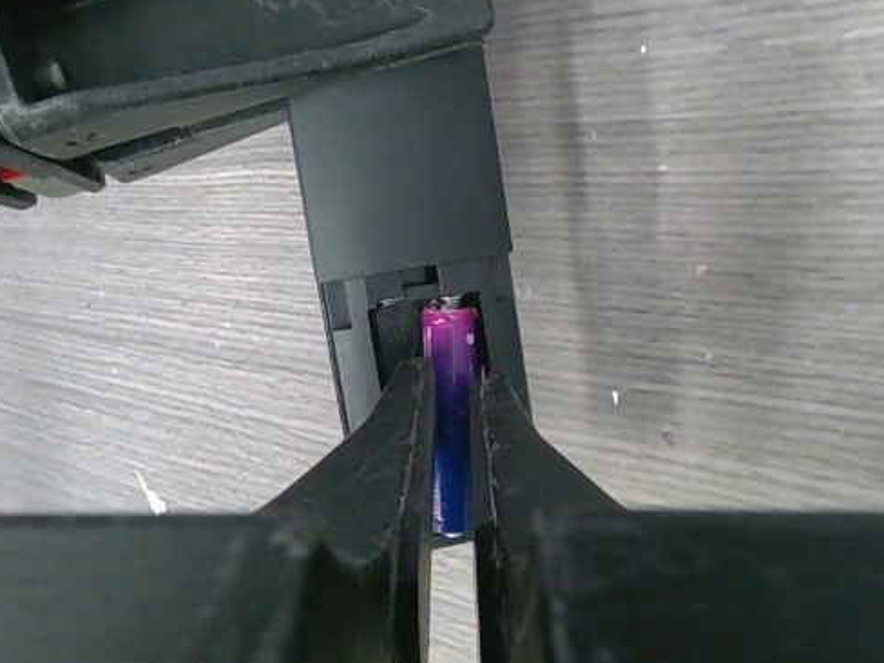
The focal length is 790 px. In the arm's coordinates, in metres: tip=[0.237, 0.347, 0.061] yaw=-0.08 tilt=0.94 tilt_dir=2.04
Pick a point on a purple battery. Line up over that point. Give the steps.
Purple battery: pixel (448, 317)
Spot straight below the gripper: (574, 353)
Gap right in the image ≈ 0.002 m
Gap up in the image ≈ 0.014 m
Image right, in the arm's axes = (cos(yaw), sin(yaw)) = (cos(-0.08), sin(-0.08)) = (0.997, -0.080)
Image up, in the arm's axes = (-sin(yaw), cos(yaw)) = (0.080, 0.997)
Move = gap right × image right + gap up × image up = 0.002 × (0.997, -0.080) + 0.014 × (0.080, 0.997) = (0.003, 0.014) m
Target = tip + move = (0.237, 0.347) + (0.003, 0.014) = (0.240, 0.361) m
Distance to move = √(0.003² + 0.014²) = 0.014 m
Lined up before the move (within 0.02 m)? 0.014 < 0.02, so yes
